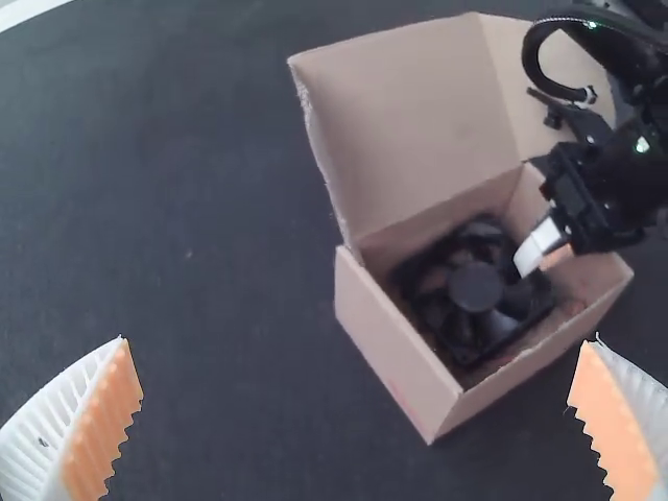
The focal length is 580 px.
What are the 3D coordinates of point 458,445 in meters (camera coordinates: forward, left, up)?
(0.393, -0.071, -0.133)

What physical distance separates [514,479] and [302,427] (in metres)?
0.159

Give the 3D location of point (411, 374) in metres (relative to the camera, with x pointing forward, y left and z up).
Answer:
(0.354, -0.032, -0.071)

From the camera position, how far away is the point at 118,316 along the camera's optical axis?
431 mm

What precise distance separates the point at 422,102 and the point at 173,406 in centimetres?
27.9

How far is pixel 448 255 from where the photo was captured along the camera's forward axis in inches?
17.57

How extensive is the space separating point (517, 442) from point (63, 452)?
36.9cm

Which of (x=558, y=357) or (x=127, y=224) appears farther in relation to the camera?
(x=127, y=224)

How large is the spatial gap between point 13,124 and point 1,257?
0.696 ft

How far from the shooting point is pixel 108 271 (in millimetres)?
455

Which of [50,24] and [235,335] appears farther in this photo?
[50,24]

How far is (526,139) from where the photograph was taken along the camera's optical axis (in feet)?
1.347

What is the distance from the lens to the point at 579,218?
314 mm

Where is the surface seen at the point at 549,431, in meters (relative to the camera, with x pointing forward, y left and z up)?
(0.402, -0.145, -0.130)

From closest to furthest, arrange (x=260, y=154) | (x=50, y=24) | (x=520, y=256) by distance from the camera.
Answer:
(x=520, y=256), (x=260, y=154), (x=50, y=24)

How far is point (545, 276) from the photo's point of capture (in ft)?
1.446

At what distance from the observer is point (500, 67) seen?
0.387 m

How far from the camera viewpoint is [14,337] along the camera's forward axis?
1.337 ft

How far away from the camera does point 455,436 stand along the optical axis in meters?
0.397

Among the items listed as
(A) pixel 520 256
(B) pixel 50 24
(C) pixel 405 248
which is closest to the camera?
(A) pixel 520 256

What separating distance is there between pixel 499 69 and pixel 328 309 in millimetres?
227

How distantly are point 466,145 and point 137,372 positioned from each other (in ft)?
0.978

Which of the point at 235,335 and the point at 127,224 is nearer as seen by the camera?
the point at 235,335
